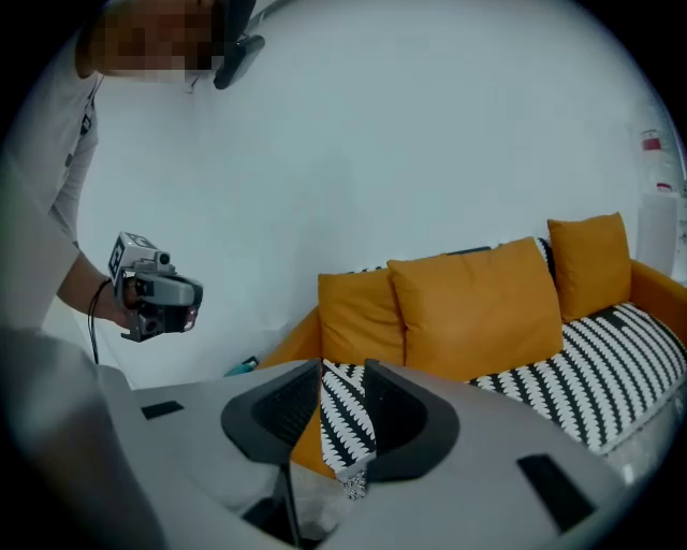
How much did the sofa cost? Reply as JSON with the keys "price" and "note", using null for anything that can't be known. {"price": null, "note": "The photo can't show what the sofa cost."}
What's the depth of point column 256, row 152 in this frame? Use centimeters. About 73.7 centimetres from the camera.
What's the depth of point column 442, row 357 in this frame? Use centimeters. That's 33.9 centimetres.
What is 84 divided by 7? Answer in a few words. It is 12
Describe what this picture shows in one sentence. A gripper's two dark fingers point toward a sofa with orange pillows and a black-and-white patterned cover, while a person at the left holds a handheld device near a plain pale wall.
Estimate the camera's range to the cushions at column 472, row 302. Use centimeters. Its depth is about 35.1 centimetres.
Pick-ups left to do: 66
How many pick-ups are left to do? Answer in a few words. 66 pick-ups
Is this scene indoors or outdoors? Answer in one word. Indoors
